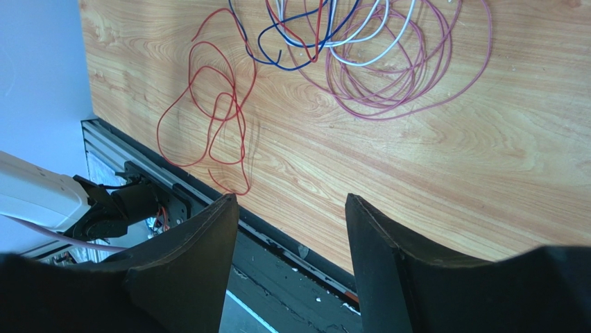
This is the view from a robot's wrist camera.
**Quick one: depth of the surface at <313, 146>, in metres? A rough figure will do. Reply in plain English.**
Relative to the camera, the surface at <313, 146> sits at a depth of 0.30 metres.

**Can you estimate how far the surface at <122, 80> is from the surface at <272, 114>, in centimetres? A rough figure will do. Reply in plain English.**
The surface at <272, 114> and the surface at <122, 80> are 34 centimetres apart.

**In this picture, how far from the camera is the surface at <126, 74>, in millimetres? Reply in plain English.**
The surface at <126, 74> has a depth from the camera of 498 millimetres.

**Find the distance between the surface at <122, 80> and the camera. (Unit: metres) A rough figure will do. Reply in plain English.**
Measured from the camera, the surface at <122, 80> is 0.51 metres away.

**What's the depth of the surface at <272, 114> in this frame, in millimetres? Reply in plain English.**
The surface at <272, 114> is at a depth of 323 millimetres.

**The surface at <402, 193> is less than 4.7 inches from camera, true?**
No.

